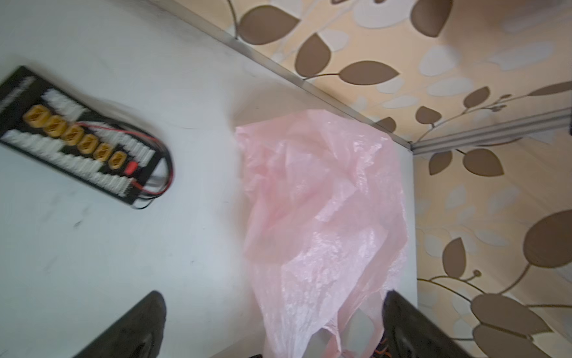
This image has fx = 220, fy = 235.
distance from camera to the point at (297, 73), in cm? Return JSON.
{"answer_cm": 45.2}
Which is the far one, the point at (127, 27) or the point at (500, 194)? Return JSON.
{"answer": "point at (500, 194)"}
What distance is the point at (518, 31) from the camera at, in cm? Return JSON.
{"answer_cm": 34.4}
